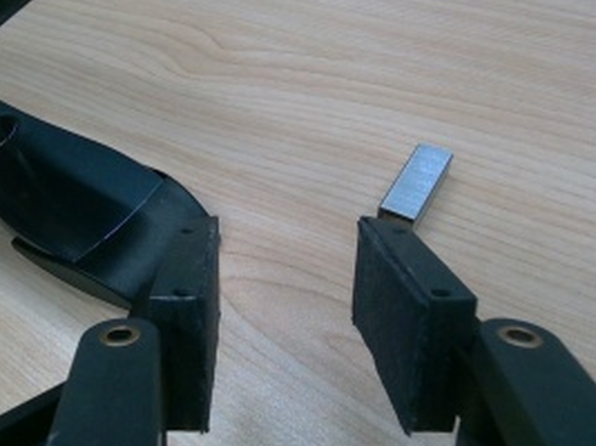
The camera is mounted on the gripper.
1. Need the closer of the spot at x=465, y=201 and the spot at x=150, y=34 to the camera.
The spot at x=465, y=201.
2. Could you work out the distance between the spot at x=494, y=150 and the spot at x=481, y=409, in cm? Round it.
~14 centimeters.
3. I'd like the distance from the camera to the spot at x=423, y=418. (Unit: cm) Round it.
~8 centimeters.
